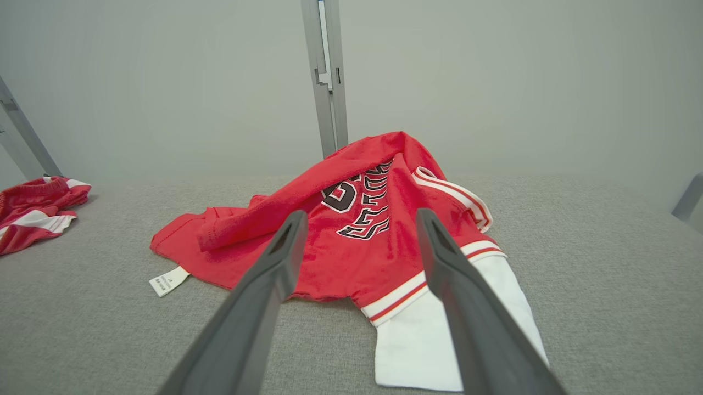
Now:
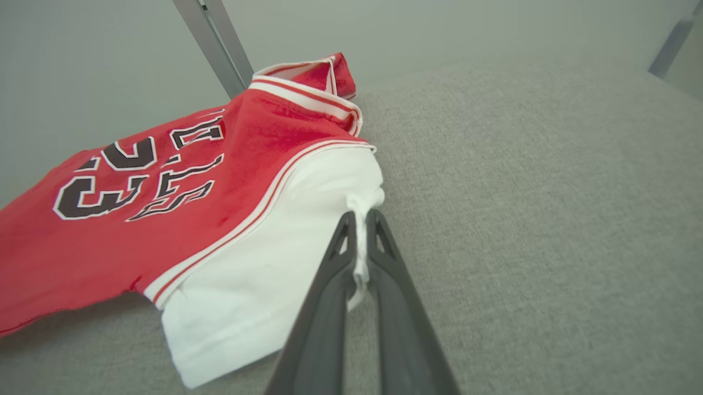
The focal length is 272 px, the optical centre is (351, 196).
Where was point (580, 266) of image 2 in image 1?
[585, 292]
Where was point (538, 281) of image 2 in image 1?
[557, 294]
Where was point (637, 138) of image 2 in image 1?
[633, 235]
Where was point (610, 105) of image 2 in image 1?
[616, 214]
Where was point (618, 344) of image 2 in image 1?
[606, 333]
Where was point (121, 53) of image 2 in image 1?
[262, 115]
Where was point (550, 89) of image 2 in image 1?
[575, 197]
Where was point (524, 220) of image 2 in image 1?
[551, 263]
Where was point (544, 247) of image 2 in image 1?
[562, 279]
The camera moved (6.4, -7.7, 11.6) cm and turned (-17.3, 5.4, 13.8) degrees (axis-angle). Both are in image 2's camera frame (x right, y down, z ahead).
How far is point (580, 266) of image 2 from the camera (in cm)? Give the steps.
Same point in image 1: (585, 292)
Lens distortion: too large to triangulate
Estimated depth: about 14.5 cm
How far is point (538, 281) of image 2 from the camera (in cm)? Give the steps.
Same point in image 1: (557, 294)
Lens distortion: small
With the camera's turn undone = (557, 294) rotated by (17.3, -5.4, -13.8) degrees = (520, 162)
Shift in y = 162 - 281 = -119 px
Pixels from centre = 162 - 196 = -34 px
Depth = (focal length * move down - pixels from centre * move ahead) / shift = (272 * (-7.7) - (-34) * 11.6) / (-119) = (-2094.4 - (-394.4)) / (-119) = -1700 / (-119) = 14.3 cm
